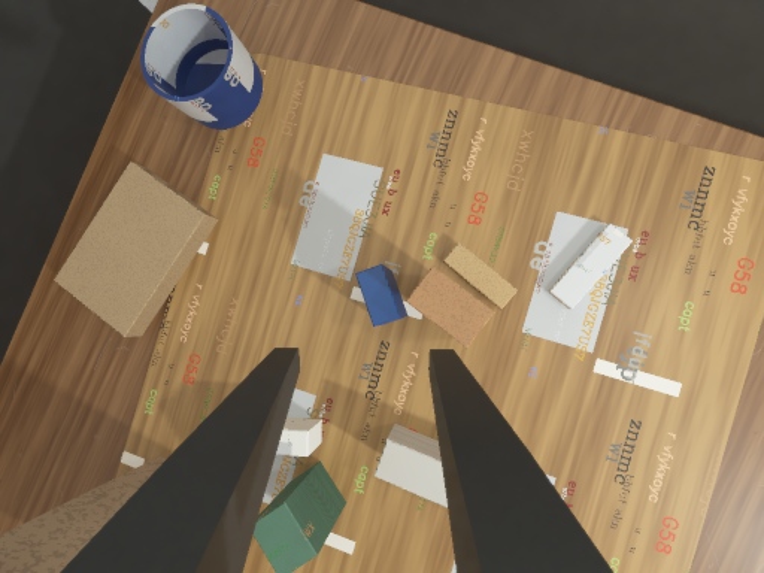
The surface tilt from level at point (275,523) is 0 degrees.
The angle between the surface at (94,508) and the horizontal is 90 degrees.
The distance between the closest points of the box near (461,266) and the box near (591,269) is 22 mm.
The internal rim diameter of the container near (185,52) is 65 mm.
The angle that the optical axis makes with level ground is 81 degrees.
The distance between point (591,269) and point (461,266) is 90 mm.
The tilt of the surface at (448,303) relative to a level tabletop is 0 degrees.
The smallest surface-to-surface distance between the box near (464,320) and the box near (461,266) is 9 mm.
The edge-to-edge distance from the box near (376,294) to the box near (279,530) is 117 mm.
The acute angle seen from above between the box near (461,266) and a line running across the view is 41 degrees.
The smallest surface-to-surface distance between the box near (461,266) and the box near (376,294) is 39 mm.
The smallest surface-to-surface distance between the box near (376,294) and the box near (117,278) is 136 mm.
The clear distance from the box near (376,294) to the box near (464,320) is 10 mm.
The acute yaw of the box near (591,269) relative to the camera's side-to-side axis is 49 degrees.
